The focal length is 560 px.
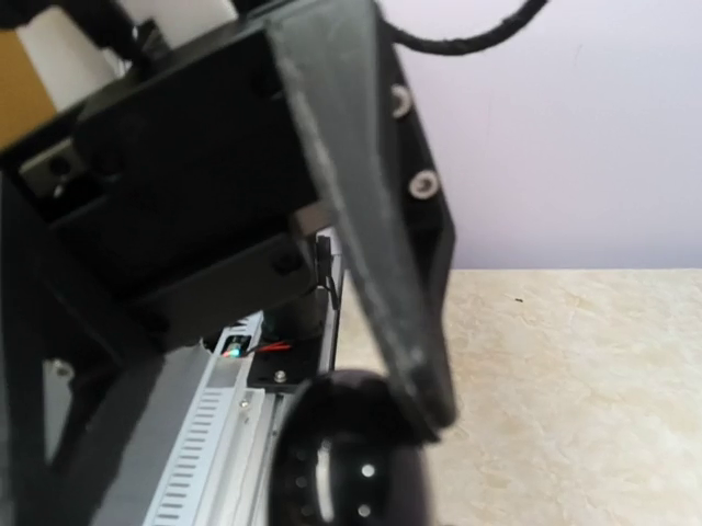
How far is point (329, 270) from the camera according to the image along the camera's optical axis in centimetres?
59.4

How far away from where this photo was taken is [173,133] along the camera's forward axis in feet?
0.375

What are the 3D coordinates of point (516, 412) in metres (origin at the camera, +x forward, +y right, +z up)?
(0.499, 0.159, -0.139)

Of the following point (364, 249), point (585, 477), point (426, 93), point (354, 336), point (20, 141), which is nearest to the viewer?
point (364, 249)

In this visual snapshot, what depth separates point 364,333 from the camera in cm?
63.0

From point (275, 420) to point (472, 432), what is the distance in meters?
0.177

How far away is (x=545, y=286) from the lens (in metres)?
0.715

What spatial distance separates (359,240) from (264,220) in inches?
2.52

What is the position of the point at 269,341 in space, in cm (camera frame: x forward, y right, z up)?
(60.4, -8.3, -8.5)

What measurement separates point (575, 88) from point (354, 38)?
0.709 m

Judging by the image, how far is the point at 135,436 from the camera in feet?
1.572

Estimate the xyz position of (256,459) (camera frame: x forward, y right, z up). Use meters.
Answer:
(0.454, -0.075, -0.166)

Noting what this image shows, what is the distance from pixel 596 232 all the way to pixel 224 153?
2.565 ft

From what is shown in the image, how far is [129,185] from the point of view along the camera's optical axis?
0.120m

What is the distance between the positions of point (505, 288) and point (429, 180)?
2.039ft

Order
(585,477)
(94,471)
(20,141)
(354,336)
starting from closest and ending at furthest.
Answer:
(94,471) → (20,141) → (585,477) → (354,336)

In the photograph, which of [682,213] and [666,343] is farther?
[682,213]

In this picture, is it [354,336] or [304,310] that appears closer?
[304,310]

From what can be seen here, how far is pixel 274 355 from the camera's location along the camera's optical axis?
57.8 centimetres

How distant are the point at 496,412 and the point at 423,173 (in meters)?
0.427

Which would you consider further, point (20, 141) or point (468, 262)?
point (468, 262)

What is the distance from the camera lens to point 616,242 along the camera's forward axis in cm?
79.8

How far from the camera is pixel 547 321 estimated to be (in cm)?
64.0
